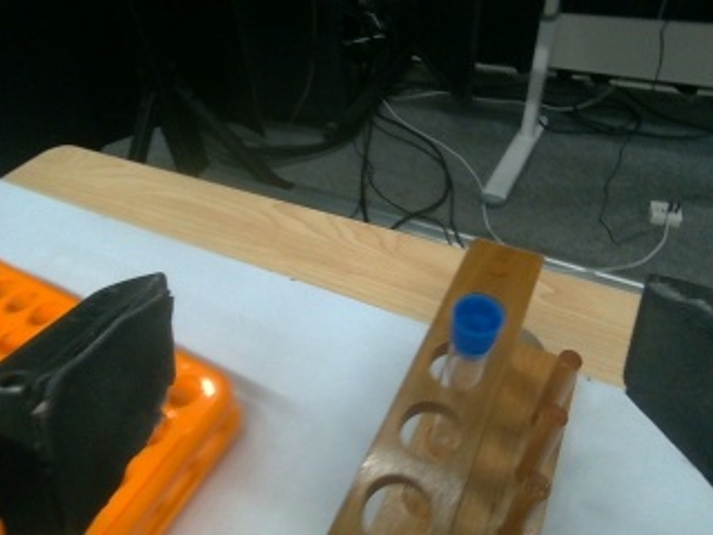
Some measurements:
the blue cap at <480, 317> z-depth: 6 inches.
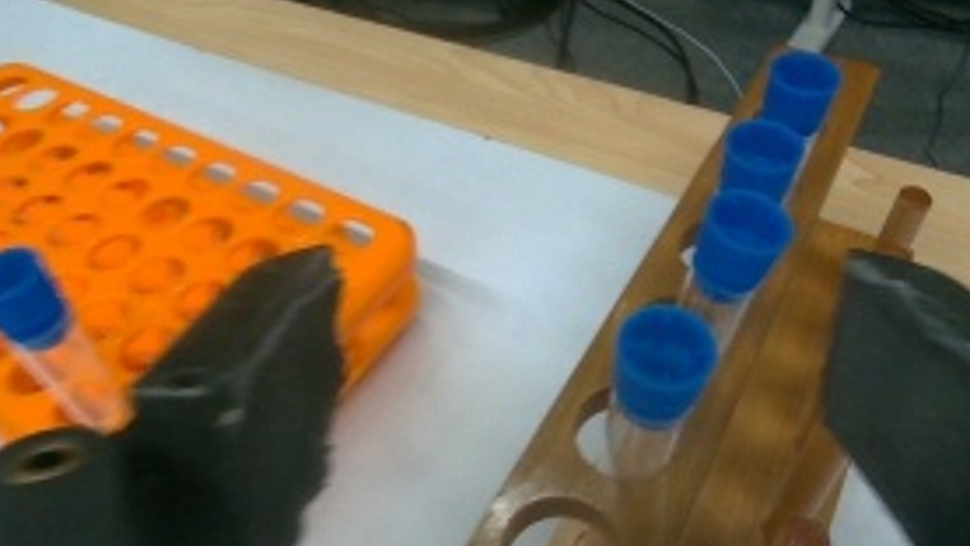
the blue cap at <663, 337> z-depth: 5 inches.
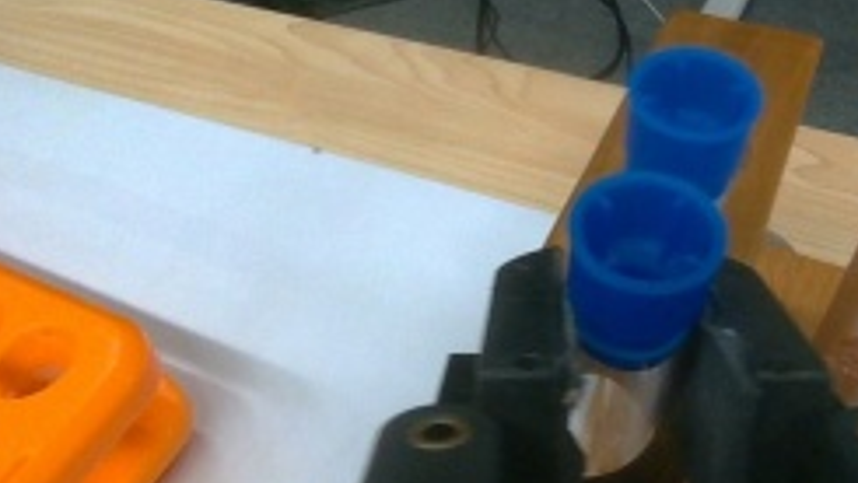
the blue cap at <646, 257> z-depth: 3 inches.
